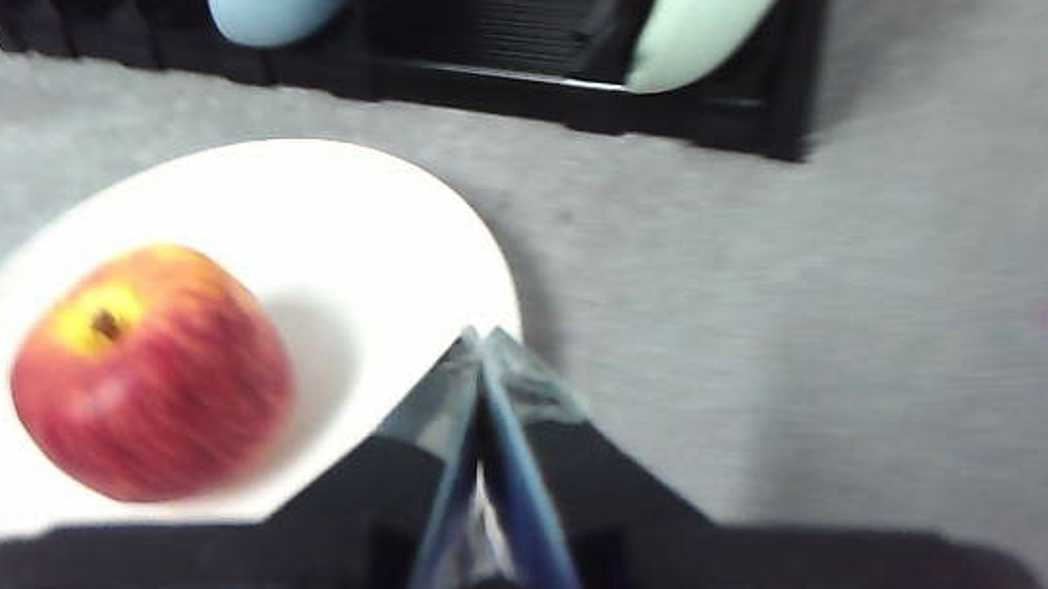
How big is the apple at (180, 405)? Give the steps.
Real size ~ 7.1 cm
Endpoints: (68, 293), (244, 469)
Apparent size = sqrt((244 - 68)**2 + (469 - 293)**2) = 249 px
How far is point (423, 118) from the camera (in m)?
0.370
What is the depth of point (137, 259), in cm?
24.9
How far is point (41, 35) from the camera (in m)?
0.432
